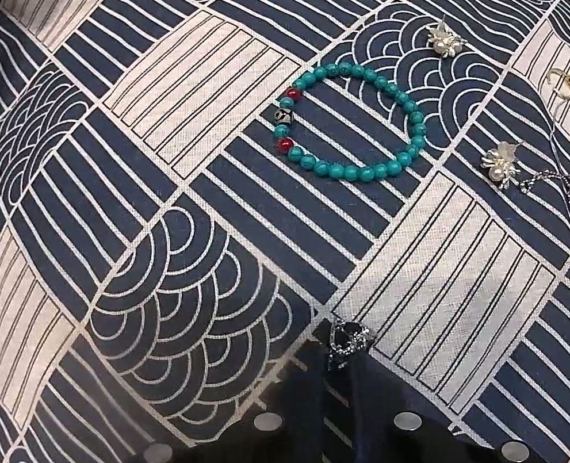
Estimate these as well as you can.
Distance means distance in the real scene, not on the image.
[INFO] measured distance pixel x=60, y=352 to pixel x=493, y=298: 0.18 metres
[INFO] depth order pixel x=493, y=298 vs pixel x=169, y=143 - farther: pixel x=169, y=143
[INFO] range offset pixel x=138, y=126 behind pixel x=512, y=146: 0.02 metres
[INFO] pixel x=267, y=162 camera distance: 0.14 metres
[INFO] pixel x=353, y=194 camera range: 0.13 metres
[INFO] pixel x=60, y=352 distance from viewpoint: 0.13 metres
